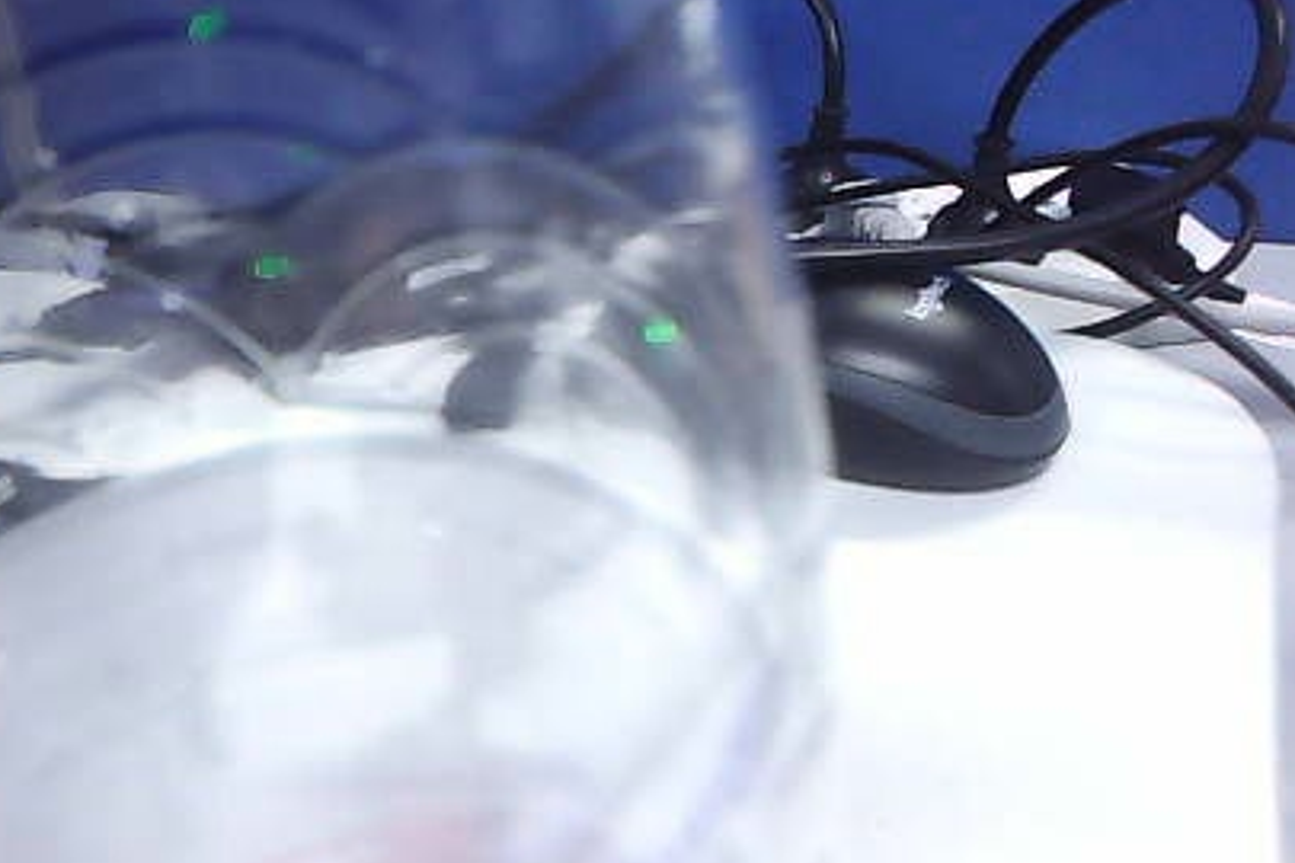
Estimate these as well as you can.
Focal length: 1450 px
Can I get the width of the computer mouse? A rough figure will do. roughly 4 cm
